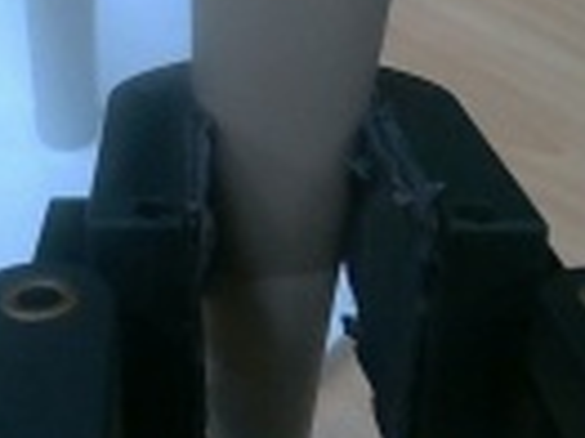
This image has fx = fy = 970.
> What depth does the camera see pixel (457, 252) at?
About 3.0 in
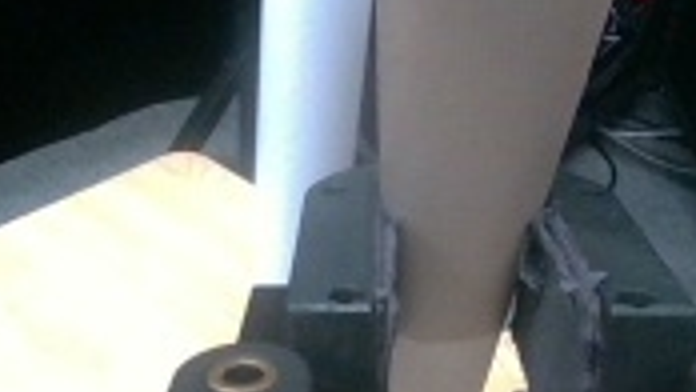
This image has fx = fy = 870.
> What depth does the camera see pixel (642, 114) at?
About 84.2 in
